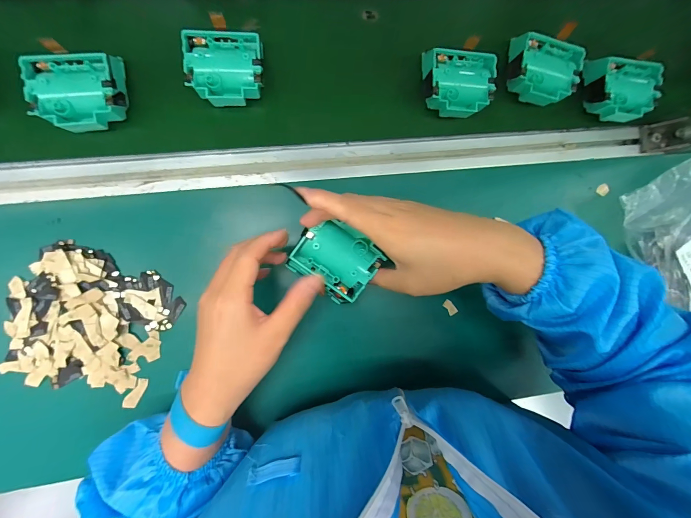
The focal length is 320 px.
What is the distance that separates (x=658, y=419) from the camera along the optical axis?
227 mm

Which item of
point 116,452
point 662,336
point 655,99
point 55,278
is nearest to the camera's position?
point 662,336

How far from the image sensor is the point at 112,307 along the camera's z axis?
335 mm

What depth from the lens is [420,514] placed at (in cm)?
20.8

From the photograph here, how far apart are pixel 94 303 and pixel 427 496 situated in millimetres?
354

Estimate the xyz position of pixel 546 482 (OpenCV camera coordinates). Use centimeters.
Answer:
(13.5, 15.0, 21.4)

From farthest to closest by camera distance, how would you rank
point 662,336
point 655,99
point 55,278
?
point 655,99, point 55,278, point 662,336

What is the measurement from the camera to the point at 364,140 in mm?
384

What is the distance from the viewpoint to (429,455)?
24.1cm

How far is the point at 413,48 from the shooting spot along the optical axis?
1.232 feet

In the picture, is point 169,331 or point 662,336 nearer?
point 662,336

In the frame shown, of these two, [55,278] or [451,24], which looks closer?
[55,278]

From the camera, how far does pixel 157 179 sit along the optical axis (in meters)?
0.34

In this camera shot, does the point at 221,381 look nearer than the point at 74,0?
Yes

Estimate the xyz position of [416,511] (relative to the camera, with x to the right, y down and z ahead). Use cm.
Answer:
(4.7, 16.7, 21.0)

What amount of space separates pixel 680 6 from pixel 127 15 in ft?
2.27

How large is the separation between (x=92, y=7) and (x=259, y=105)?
0.649 feet

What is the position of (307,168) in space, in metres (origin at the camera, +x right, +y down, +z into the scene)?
(-0.043, -0.104, 0.365)

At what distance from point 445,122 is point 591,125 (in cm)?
19.8

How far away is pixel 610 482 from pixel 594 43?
599 millimetres

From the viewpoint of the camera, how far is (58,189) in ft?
1.09

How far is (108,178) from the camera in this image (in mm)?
339

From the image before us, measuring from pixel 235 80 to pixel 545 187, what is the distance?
0.41 m
